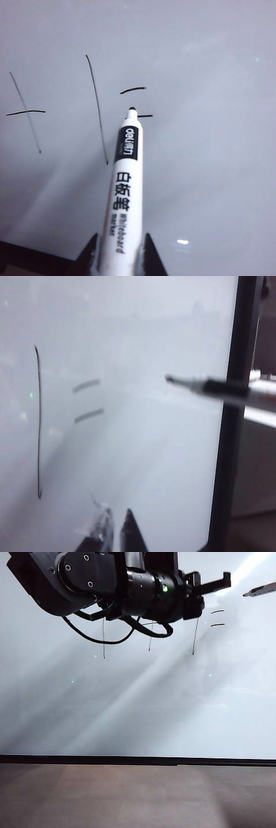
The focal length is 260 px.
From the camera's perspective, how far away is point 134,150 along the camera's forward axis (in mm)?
131

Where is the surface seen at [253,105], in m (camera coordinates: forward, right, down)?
(0.213, 0.095, -0.027)

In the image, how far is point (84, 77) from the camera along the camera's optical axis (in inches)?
10.14

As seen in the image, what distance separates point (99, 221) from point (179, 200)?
0.137 m

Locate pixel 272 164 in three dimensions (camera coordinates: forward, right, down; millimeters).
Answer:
(235, 122, 24)

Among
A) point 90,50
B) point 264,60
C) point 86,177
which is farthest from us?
point 86,177

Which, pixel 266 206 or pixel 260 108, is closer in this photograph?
pixel 260 108

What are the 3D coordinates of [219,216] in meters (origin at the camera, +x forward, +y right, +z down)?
(0.293, 0.092, 0.089)

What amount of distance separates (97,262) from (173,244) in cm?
28.5

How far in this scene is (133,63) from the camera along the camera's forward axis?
23.1 cm

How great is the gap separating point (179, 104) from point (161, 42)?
0.183 feet

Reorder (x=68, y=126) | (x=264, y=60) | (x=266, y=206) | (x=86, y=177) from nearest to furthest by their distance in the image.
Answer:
(x=264, y=60) < (x=266, y=206) < (x=68, y=126) < (x=86, y=177)

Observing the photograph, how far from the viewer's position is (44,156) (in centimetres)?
34.4

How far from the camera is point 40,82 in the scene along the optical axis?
280 millimetres

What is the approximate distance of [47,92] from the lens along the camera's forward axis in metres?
0.285

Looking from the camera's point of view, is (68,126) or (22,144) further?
(22,144)

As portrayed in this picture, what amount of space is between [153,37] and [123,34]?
26mm

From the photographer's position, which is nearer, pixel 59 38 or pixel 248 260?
pixel 59 38

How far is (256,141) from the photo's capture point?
0.229m

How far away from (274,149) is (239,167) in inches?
1.46

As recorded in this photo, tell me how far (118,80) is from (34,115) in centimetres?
12.3

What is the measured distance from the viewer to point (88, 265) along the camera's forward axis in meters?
0.083

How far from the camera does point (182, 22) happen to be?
199 millimetres
